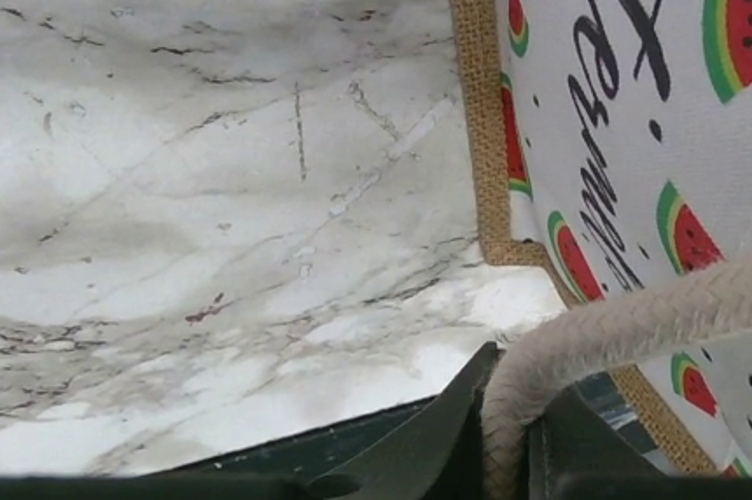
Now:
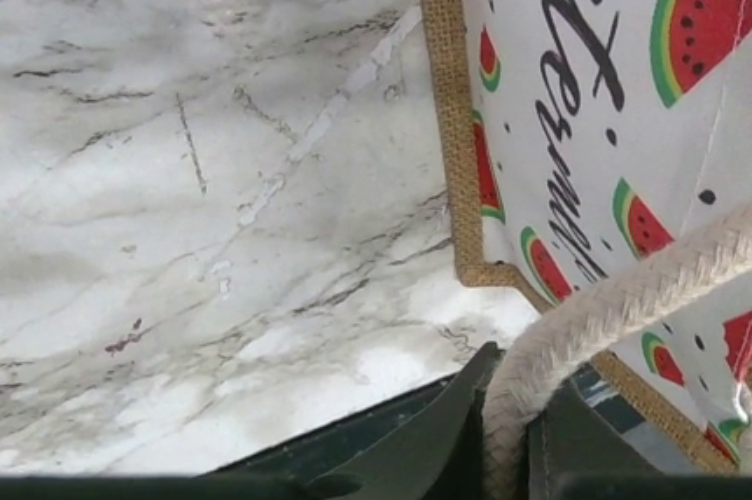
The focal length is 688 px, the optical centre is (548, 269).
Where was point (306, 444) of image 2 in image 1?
[351, 429]
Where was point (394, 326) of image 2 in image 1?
[454, 325]
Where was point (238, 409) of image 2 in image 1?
[296, 389]
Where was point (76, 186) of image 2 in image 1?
[187, 161]
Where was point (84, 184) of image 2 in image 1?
[195, 160]
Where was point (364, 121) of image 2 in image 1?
[465, 127]
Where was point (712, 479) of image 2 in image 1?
on the gripper
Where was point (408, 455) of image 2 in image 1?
on the gripper
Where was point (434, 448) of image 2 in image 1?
on the gripper
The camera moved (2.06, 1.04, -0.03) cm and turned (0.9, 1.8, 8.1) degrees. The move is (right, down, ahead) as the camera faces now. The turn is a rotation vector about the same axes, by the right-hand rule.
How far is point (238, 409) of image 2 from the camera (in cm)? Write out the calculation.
Match in image 1: (296, 389)
Lens distortion: small
Corrected for the turn = (296, 389) rotated by (-0.9, -1.8, -8.1) degrees = (291, 438)
Parallax in x = 291 - 238 = 53 px
Pixels from centre = 291 - 548 = -257 px
Depth = (focal length * move right - pixels from centre * move ahead) / parallax = (688 * 2.06 - (-257) * (-0.03)) / 53 = (1417.28 - 7.71) / 53 = 1409.57 / 53 = 26.6 cm
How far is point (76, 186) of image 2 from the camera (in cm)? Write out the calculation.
Match in image 1: (187, 161)
Lens distortion: small
Corrected for the turn = (187, 161) rotated by (-0.9, -1.8, -8.1) degrees = (149, 224)
Parallax in x = 149 - 76 = 73 px
Pixels from centre = 149 - 548 = -399 px
Depth = (focal length * move right - pixels from centre * move ahead) / parallax = (688 * 2.06 - (-399) * (-0.03)) / 73 = (1417.28 - 11.97) / 73 = 1405.31 / 73 = 19.3 cm
